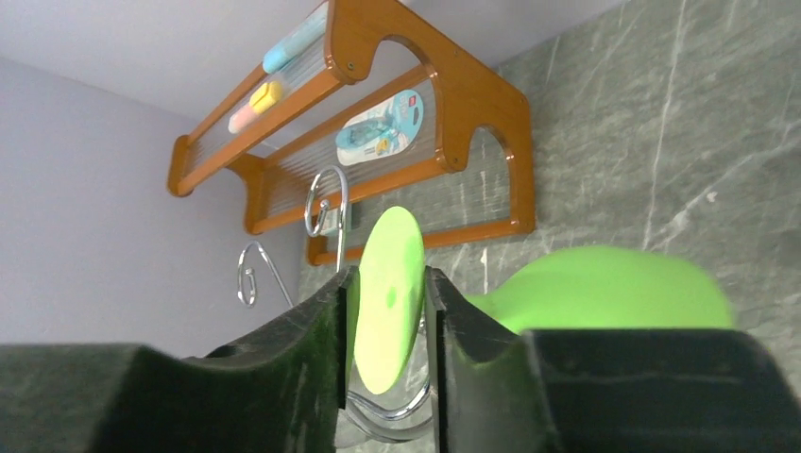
Are the gripper fingertips closer than 700 millimetres to the rack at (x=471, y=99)? yes
